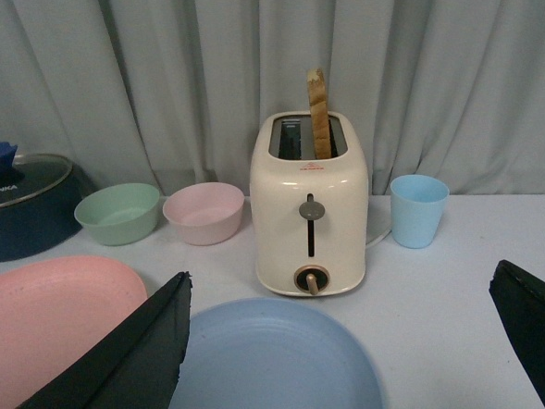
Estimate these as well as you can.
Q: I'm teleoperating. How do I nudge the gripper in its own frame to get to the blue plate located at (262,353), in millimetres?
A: left: 43 mm, down: 252 mm, forward: 159 mm
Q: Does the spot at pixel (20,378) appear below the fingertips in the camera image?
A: yes
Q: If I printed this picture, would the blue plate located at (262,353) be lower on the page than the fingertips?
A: yes
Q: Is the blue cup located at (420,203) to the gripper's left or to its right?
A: right
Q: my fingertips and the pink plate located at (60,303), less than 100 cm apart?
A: yes
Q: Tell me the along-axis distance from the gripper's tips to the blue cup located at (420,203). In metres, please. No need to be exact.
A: roughly 0.31 m
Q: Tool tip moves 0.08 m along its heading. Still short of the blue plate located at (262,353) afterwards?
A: yes
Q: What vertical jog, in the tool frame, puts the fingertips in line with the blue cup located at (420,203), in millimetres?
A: down: 171 mm
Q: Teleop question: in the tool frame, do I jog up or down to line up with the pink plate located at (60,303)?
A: down
